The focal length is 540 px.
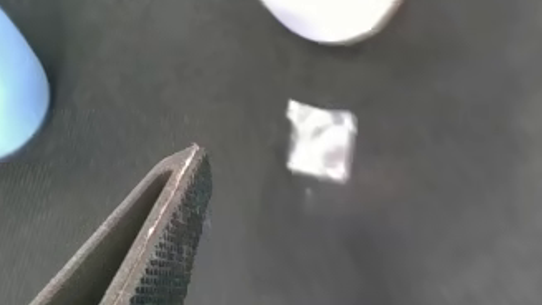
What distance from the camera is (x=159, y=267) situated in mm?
99

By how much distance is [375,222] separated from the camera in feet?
0.641

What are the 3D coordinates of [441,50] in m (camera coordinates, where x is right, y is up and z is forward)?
(0.068, 0.041, 0.208)

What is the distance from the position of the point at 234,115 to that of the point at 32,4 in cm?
9.8

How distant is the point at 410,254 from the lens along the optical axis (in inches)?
7.48

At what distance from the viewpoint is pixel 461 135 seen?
0.647 feet

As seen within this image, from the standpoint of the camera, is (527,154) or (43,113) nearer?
(527,154)

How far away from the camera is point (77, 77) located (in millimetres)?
232

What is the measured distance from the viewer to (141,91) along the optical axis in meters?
0.225

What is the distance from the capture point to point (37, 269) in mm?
216

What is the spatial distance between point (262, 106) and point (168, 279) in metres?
0.120

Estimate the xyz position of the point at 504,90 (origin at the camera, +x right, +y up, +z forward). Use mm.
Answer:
(91, 25, 199)

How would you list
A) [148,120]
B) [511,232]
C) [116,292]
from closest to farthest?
[116,292], [511,232], [148,120]

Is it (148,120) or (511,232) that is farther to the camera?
(148,120)

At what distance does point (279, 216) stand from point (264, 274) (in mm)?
22

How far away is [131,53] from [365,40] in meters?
0.094

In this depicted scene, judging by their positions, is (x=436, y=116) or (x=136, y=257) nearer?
(x=136, y=257)

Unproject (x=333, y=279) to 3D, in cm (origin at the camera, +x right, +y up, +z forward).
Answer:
(2.3, -4.7, 19.3)

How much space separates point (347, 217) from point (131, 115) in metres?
0.094

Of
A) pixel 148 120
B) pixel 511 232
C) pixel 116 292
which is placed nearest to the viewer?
pixel 116 292

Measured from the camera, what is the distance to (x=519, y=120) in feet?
0.640

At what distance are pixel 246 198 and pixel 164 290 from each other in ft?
0.354

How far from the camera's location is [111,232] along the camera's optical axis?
0.327 feet
